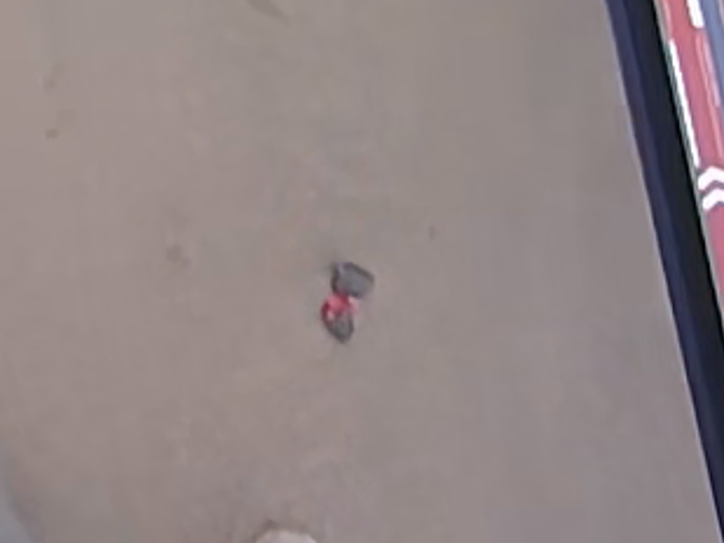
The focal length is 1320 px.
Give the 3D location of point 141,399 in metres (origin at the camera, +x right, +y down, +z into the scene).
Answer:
(-0.252, 0.146, 1.500)

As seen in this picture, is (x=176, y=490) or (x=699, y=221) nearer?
(x=699, y=221)

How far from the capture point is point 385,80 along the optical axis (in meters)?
1.544

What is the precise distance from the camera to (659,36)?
0.753 meters

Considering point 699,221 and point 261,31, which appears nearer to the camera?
point 699,221

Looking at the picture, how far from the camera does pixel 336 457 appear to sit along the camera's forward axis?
1536mm

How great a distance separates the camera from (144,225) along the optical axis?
1504mm

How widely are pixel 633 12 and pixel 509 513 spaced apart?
2.933 feet

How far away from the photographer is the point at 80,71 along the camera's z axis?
58.48 inches

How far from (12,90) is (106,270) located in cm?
22.7

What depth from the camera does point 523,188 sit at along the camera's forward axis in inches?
61.44

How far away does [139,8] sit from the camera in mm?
1484

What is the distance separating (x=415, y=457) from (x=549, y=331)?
217 millimetres

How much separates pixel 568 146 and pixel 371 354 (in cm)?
33.7

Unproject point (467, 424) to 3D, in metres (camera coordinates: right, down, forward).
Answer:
(0.125, 0.182, 1.561)

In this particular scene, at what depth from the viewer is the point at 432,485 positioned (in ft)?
5.091

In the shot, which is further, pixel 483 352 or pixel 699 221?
pixel 483 352

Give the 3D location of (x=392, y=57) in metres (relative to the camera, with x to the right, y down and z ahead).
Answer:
(0.035, -0.250, 1.544)

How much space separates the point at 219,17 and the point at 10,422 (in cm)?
51.4

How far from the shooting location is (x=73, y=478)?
148.6 cm

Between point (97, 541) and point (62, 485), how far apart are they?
0.248 ft
